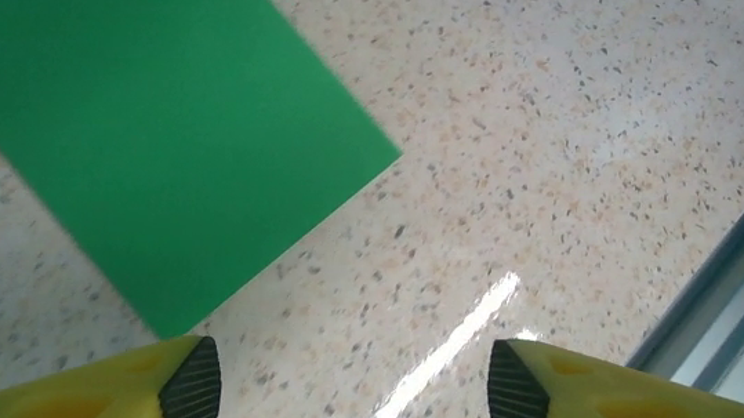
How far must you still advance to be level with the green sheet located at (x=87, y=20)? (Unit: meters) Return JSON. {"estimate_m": 0.088}
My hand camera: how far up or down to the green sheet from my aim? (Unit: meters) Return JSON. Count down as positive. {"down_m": -0.041}
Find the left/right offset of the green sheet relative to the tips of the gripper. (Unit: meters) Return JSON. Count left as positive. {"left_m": 0.078}
